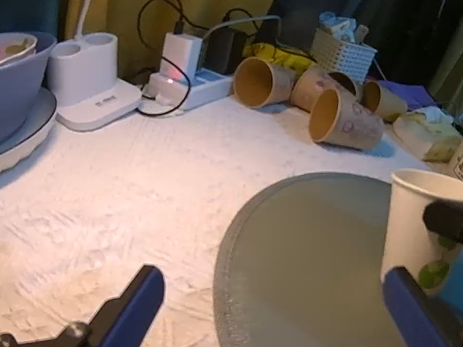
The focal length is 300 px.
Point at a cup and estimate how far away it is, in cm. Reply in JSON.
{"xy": [339, 121], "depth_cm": 33.5}
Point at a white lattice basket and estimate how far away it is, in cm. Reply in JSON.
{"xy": [339, 56], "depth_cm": 48.7}
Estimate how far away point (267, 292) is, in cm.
18.1
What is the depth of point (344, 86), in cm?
44.4
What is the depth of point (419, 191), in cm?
16.6
